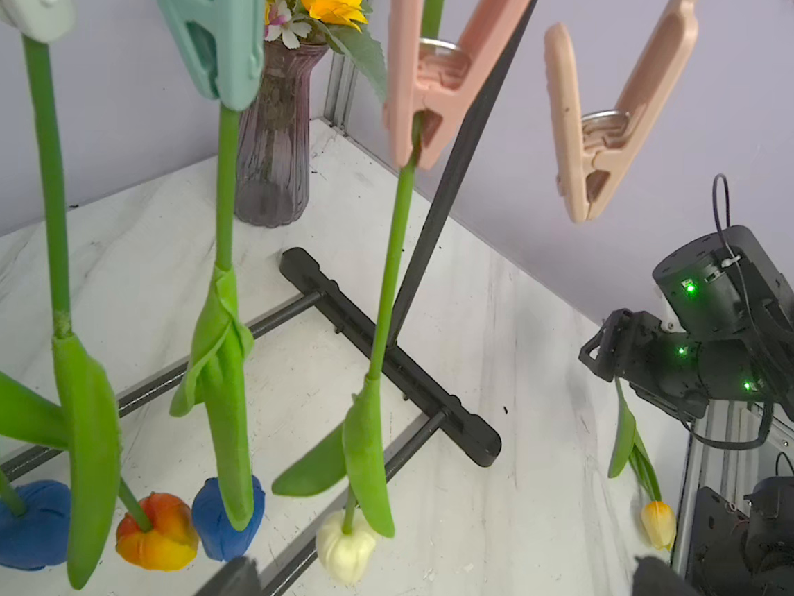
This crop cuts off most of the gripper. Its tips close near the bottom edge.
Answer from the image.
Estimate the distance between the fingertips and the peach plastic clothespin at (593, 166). ~10.0 cm
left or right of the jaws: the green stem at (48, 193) Left
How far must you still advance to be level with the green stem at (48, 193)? ~7.2 cm
